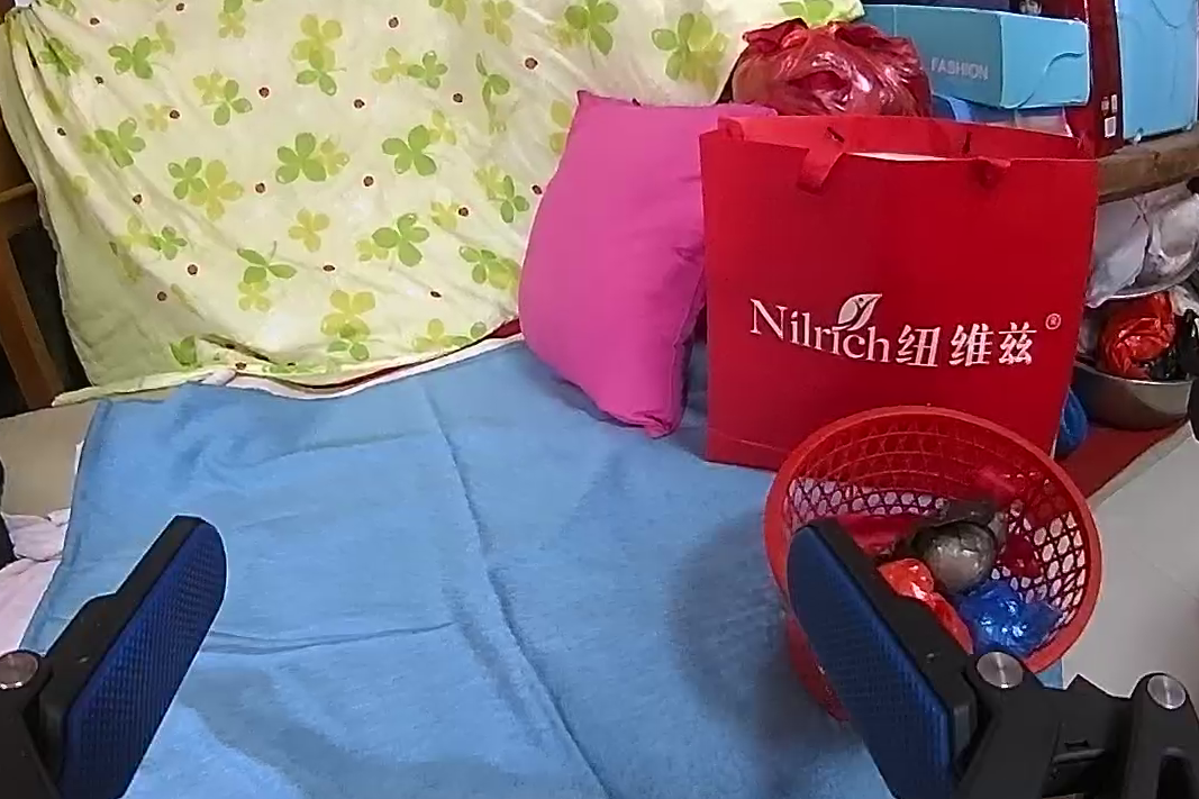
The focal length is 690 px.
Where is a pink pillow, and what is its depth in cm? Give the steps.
Position in the image: (611, 274)
Edge pixels: (585, 391), (670, 107)
Size in the image = sqrt((670 - 585)**2 + (391 - 107)**2) = 296 px
True size ~ 35.8 cm
Distance = focal length * true size / size in the image = 690 * 35.8 / 296 = 83.5 cm
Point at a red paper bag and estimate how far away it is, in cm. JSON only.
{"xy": [886, 260], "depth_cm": 46.3}
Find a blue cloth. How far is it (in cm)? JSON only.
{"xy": [492, 690], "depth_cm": 45.9}
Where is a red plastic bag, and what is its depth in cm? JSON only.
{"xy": [792, 66], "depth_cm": 63.7}
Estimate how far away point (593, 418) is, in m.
0.80
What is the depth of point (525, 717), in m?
0.43
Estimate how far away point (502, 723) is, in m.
0.43
